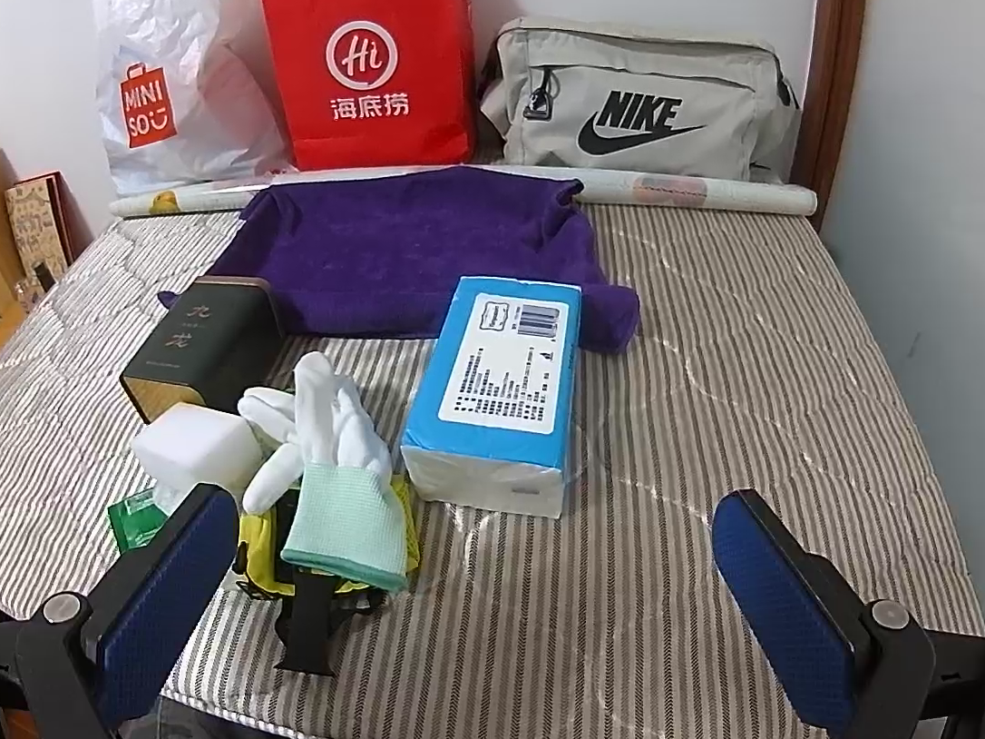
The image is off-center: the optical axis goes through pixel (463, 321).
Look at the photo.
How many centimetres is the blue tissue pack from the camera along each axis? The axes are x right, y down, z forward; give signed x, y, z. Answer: (0.6, 5.3, 30.5)
